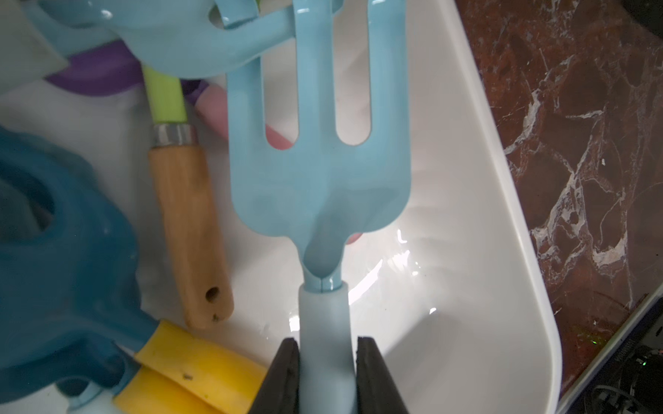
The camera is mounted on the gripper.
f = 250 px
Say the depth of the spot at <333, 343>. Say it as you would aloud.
Seventy-six millimetres.
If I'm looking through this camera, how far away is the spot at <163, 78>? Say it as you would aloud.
One hundred four millimetres.
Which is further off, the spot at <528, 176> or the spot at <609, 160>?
The spot at <609, 160>.
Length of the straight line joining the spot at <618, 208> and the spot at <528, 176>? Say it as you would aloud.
One hundred forty-six millimetres.
